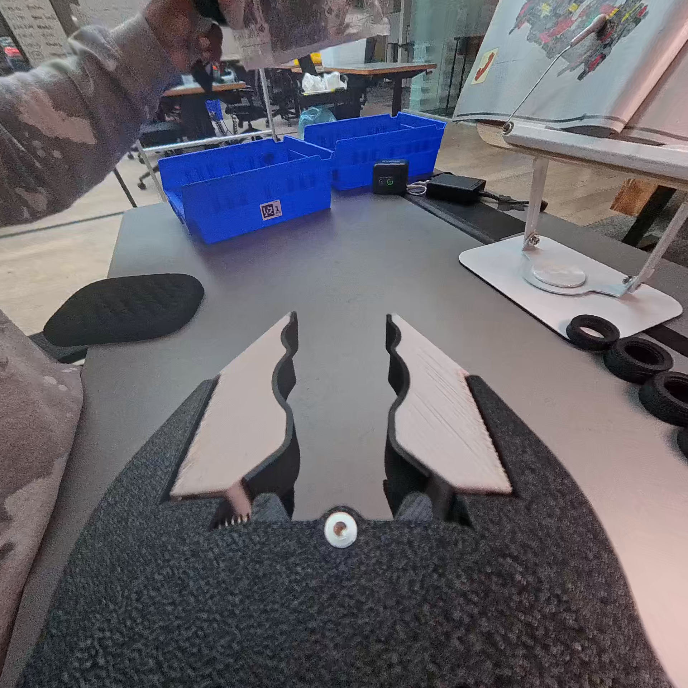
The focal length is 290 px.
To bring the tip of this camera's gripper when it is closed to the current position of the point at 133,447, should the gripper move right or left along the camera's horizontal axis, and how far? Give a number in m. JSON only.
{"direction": "left", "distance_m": 0.187}

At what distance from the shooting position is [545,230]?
1.615ft

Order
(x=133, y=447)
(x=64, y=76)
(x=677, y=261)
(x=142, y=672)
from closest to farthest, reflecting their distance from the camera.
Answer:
(x=142, y=672), (x=133, y=447), (x=64, y=76), (x=677, y=261)

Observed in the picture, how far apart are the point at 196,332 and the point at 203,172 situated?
449mm

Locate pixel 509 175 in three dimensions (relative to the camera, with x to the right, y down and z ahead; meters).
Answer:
(1.538, -1.568, 2.679)

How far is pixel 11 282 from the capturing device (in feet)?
6.052

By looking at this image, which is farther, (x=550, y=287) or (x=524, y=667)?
(x=550, y=287)

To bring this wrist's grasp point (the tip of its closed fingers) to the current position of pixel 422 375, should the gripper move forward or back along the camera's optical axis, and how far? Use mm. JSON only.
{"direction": "back", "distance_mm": 58}

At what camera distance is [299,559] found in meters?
0.048

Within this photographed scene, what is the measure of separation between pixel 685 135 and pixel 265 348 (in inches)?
13.82

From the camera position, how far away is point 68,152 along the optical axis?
378 millimetres

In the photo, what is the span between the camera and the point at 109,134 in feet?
1.300

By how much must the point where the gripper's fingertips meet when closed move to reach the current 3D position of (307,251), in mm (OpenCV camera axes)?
(-61, -142, 336)

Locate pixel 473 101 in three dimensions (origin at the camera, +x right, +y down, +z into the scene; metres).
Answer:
(0.165, -0.310, 0.368)

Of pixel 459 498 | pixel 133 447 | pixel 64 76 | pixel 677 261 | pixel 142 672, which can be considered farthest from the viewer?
pixel 677 261

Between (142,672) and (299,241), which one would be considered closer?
(142,672)

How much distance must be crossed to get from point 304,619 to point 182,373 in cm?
32.0

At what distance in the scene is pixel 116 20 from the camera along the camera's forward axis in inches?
63.19

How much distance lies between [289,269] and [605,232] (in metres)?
2.291

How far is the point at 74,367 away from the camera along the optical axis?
0.310 metres

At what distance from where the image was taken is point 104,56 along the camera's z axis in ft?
1.206

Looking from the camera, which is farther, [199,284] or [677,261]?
[677,261]

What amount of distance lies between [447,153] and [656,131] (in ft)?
12.413

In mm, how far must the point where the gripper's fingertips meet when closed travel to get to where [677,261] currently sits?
2362

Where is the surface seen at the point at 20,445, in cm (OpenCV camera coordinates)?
(-23.7, 7.4, 21.2)

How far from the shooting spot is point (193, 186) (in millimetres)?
445

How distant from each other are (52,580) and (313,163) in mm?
607
